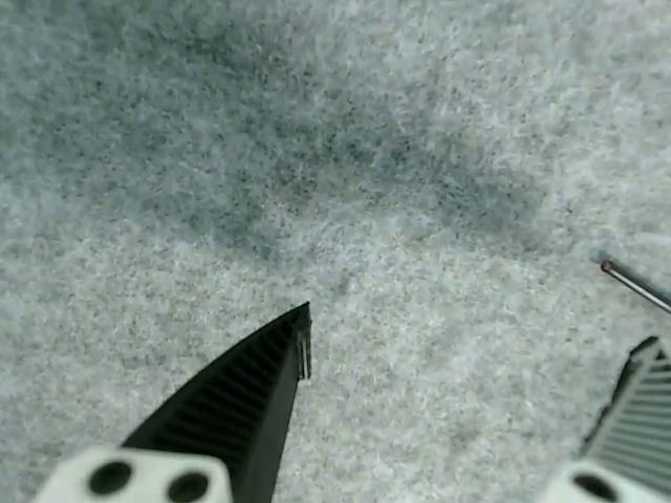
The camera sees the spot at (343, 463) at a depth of 0.155 m.
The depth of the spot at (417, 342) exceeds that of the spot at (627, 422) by 0.059 m.
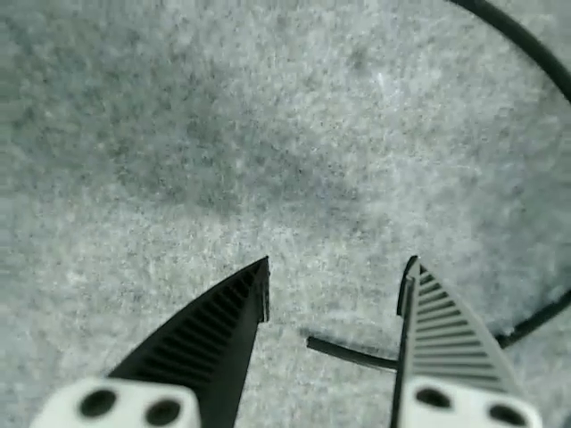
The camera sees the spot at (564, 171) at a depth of 0.136 m.
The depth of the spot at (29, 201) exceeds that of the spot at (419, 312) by 0.044 m.
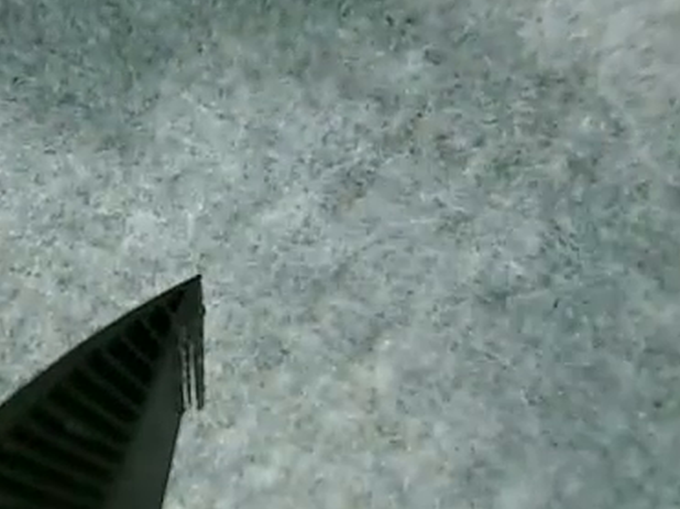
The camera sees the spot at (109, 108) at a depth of 0.142 m.
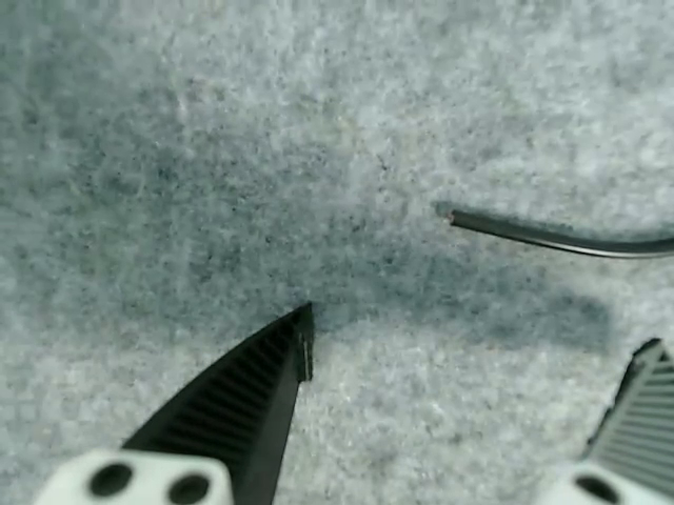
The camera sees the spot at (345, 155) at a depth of 0.106 m.
